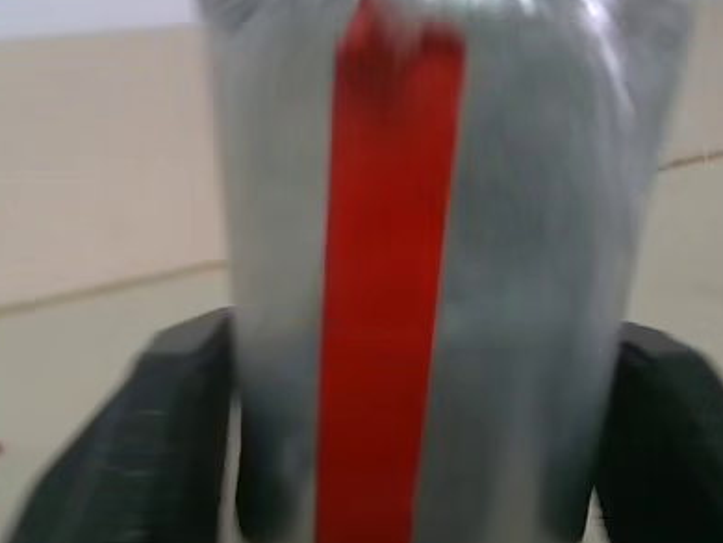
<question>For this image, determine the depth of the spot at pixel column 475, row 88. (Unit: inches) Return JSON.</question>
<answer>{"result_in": 2.3}</answer>
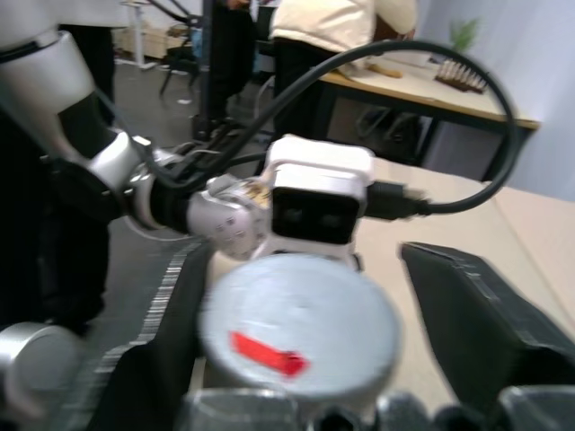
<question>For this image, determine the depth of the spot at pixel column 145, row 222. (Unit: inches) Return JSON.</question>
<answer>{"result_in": 11.4}</answer>
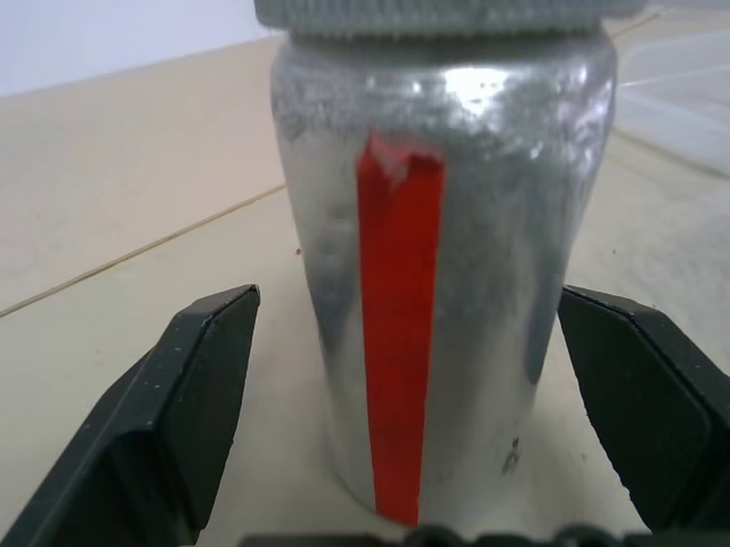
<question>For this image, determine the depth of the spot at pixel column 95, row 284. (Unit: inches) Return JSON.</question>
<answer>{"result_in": 6.5}</answer>
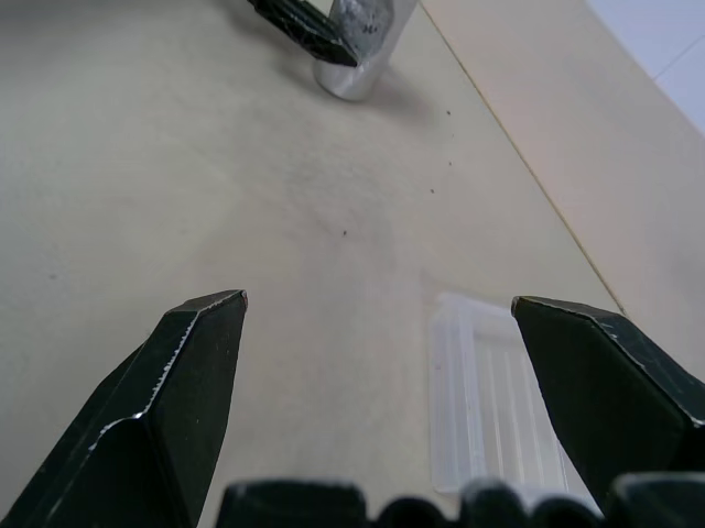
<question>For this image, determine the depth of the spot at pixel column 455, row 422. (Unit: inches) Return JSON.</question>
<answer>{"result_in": 8.1}</answer>
